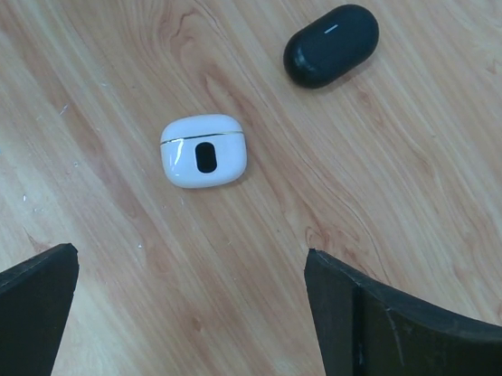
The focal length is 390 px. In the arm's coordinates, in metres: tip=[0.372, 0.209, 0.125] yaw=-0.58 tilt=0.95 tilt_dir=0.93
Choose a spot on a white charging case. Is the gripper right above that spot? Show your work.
White charging case: at (202, 140)
Spot straight below the gripper: (184, 250)
Gap right in the picture: about 0.011 m
Gap up in the picture: about 0.068 m
Picture right, in the arm's axes = (cos(yaw), sin(yaw)) = (cos(-0.58), sin(-0.58)) = (0.836, -0.548)
Picture up, in the arm's axes = (-sin(yaw), cos(yaw)) = (0.548, 0.836)
Move = gap right * picture right + gap up * picture up = 0.011 * (0.836, -0.548) + 0.068 * (0.548, 0.836) = (0.046, 0.051) m
New position = tip + move = (0.372, 0.209) + (0.046, 0.051) = (0.418, 0.260) m
Length of the move = sqrt(0.046^2 + 0.051^2) = 0.069 m
Lined up (within 0.02 m)? 0.069 >= 0.02, so no
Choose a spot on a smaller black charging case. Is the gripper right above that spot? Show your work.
Smaller black charging case: at (332, 45)
Spot straight below the gripper: (184, 250)
Gap right in the picture: about 0.093 m
Gap up in the picture: about 0.130 m
Picture right, in the arm's axes = (cos(yaw), sin(yaw)) = (cos(-0.58), sin(-0.58)) = (0.836, -0.548)
Picture up, in the arm's axes = (-sin(yaw), cos(yaw)) = (0.548, 0.836)
Move = gap right * picture right + gap up * picture up = 0.093 * (0.836, -0.548) + 0.130 * (0.548, 0.836) = (0.149, 0.058) m
New position = tip + move = (0.372, 0.209) + (0.149, 0.058) = (0.521, 0.267) m
Length of the move = sqrt(0.149^2 + 0.058^2) = 0.160 m
Lined up (within 0.02 m)? 0.160 >= 0.02, so no
